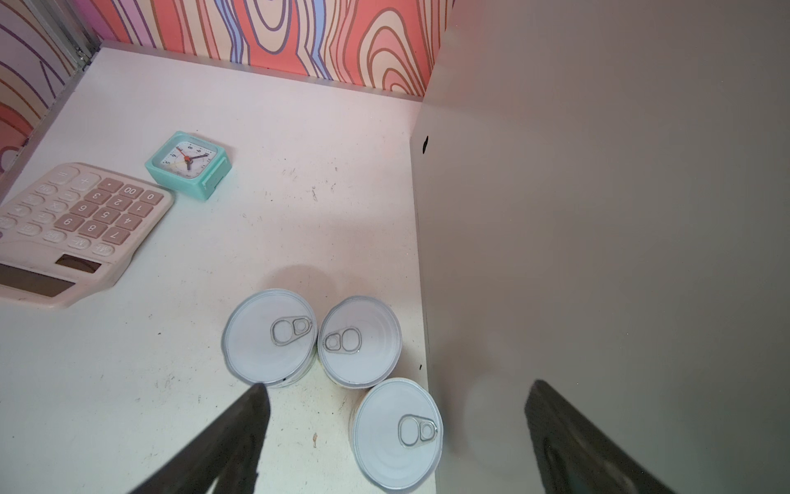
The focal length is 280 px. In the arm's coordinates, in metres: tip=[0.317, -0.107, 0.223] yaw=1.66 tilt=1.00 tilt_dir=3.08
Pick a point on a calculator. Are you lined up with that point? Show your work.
Calculator: at (77, 227)
Spot straight below the gripper: (343, 408)
Error right in the picture ≈ -0.274 m
Error up in the picture ≈ 0.146 m
Picture right, in the arm's axes = (cos(yaw), sin(yaw)) = (cos(1.66), sin(1.66)) = (-0.089, 0.996)
Picture up, in the arm's axes = (-sin(yaw), cos(yaw)) = (-0.996, -0.089)
Move = error right × picture right + error up × picture up = -0.274 × (-0.089, 0.996) + 0.146 × (-0.996, -0.089) = (-0.121, -0.286) m
New position = tip + move = (0.317, -0.107) + (-0.121, -0.286) = (0.196, -0.393) m
Length of the move = √((-0.121)² + (-0.286)²) = 0.311 m
Lined up (within 0.02 m)? 0.311 ≥ 0.02, so no
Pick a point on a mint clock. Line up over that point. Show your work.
Mint clock: at (188, 165)
Spot straight below the gripper: (343, 408)
Error right in the picture ≈ -0.200 m
Error up in the picture ≈ 0.229 m
Picture right, in the arm's axes = (cos(yaw), sin(yaw)) = (cos(1.66), sin(1.66)) = (-0.089, 0.996)
Picture up, in the arm's axes = (-sin(yaw), cos(yaw)) = (-0.996, -0.089)
Move = error right × picture right + error up × picture up = -0.200 × (-0.089, 0.996) + 0.229 × (-0.996, -0.089) = (-0.210, -0.220) m
New position = tip + move = (0.317, -0.107) + (-0.210, -0.220) = (0.107, -0.327) m
Length of the move = √((-0.210)² + (-0.220)²) = 0.304 m
Lined up already (within 0.02 m)? 0.304 ≥ 0.02, so no
